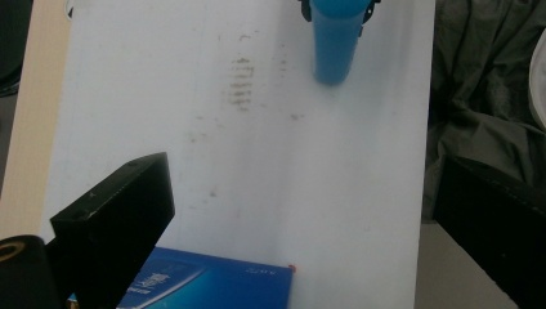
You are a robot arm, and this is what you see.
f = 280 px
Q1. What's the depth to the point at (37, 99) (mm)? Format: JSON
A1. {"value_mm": 418}

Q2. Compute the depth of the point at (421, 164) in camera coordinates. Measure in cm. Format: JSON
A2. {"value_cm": 33.5}

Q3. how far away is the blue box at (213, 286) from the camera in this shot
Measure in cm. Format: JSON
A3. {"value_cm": 26.7}

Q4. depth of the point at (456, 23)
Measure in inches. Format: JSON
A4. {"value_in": 17.5}

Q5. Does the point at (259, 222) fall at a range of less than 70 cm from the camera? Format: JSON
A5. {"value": true}

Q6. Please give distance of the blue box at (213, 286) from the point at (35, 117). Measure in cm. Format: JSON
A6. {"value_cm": 38.0}

